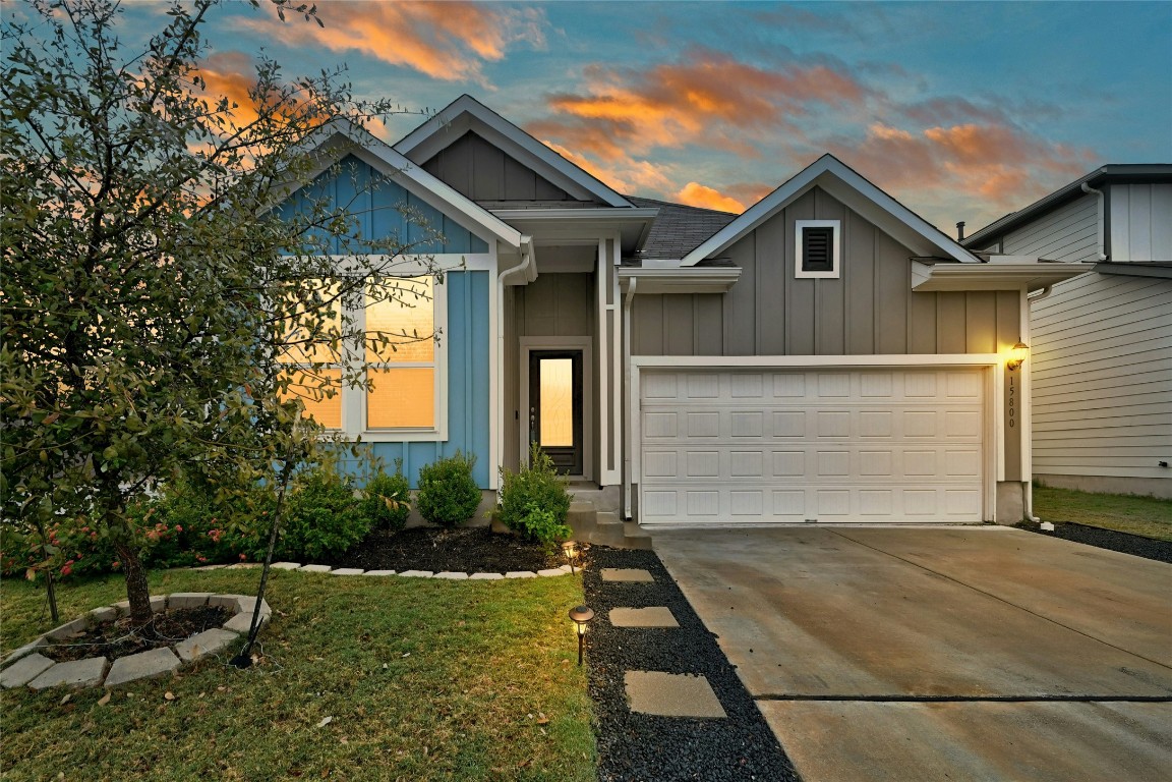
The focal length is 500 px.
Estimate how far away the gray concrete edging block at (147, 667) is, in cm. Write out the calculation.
Edge pixels: (104, 681), (180, 661)
Real size ≈ 39.9 cm
Apparent size = √((180 − 104)² + (681 − 661)²) = 79 px
Distance = focal length × real size ÷ apparent size = 500 × 39.9 ÷ 79 = 252.5 cm
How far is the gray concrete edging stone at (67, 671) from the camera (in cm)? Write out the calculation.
Edge pixels: (28, 684), (103, 674)
Real size ≈ 37.4 cm
Apparent size = √((103 − 28)² + (684 − 674)²) = 76 px
Distance = focal length × real size ÷ apparent size = 500 × 37.4 ÷ 76 = 246.1 cm
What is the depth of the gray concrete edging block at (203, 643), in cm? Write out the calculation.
Edge pixels: (179, 657), (238, 633)
Real size ≈ 34.6 cm
Apparent size = √((238 − 179)² + (657 − 633)²) = 64 px
Distance = focal length × real size ÷ apparent size = 500 × 34.6 ÷ 64 = 270.3 cm
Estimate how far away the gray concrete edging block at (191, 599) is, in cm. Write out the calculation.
Edge pixels: (166, 599), (209, 597)
Real size ≈ 28.8 cm
Apparent size = √((209 − 166)² + (599 − 597)²) = 43 px
Distance = focal length × real size ÷ apparent size = 500 × 28.8 ÷ 43 = 334.9 cm
